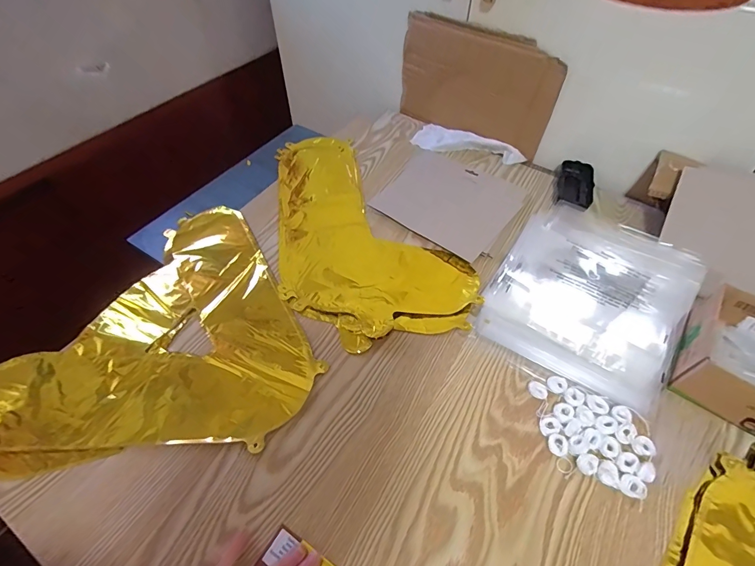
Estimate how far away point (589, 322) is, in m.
0.49
